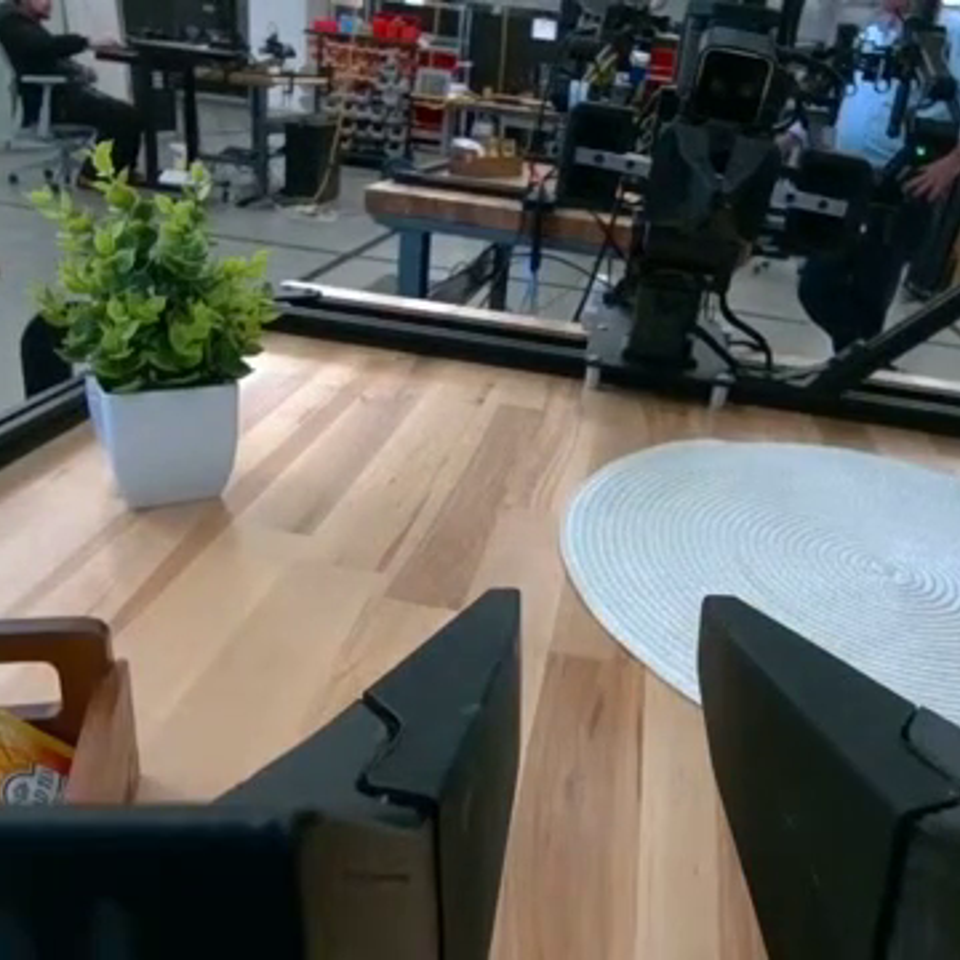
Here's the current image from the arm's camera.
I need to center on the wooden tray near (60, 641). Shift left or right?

left

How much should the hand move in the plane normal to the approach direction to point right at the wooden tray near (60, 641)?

left: 0.162 m, down: 0.080 m

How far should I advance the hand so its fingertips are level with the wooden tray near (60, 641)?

0.136 m

